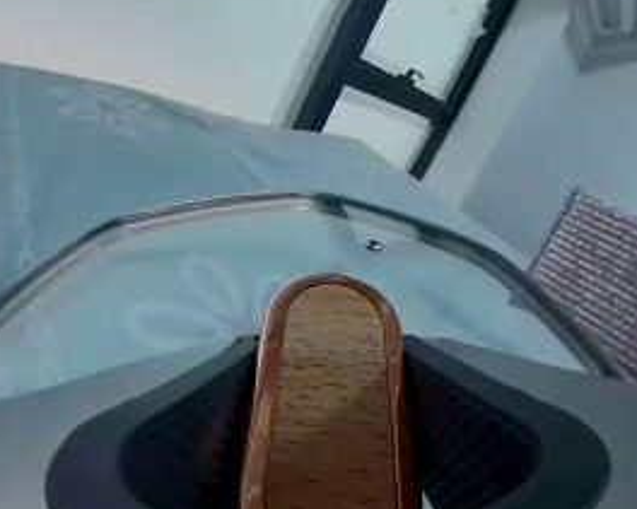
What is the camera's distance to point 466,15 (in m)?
1.311

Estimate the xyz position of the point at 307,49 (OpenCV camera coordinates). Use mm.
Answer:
(-38, -635, 1011)

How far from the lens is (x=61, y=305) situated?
193 mm

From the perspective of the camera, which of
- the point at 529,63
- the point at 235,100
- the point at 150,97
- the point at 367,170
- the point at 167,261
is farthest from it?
the point at 529,63

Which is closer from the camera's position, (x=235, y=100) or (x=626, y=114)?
(x=235, y=100)

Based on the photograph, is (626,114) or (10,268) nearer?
(10,268)

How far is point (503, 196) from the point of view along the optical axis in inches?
67.37

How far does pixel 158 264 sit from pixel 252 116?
3.032ft

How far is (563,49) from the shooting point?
4.760 feet

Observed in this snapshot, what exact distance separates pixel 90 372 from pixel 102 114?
35.6 cm

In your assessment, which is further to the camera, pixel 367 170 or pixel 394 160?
pixel 394 160

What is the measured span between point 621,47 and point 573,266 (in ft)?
8.689

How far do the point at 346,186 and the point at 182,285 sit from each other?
367 mm

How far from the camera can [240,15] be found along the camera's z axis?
808 mm

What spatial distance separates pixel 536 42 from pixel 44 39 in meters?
1.897

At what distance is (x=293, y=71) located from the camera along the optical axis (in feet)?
3.400

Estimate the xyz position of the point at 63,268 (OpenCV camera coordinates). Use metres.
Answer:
(-0.162, 0.016, 0.212)

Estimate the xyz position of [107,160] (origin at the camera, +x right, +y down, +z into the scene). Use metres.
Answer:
(-0.212, -0.085, 0.328)

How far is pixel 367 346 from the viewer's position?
0.104m

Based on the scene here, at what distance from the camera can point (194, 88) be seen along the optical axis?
88.4 centimetres

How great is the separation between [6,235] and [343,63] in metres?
1.047

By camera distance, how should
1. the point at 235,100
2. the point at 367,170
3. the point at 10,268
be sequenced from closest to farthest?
the point at 10,268
the point at 367,170
the point at 235,100

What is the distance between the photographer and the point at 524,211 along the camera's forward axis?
172.4cm
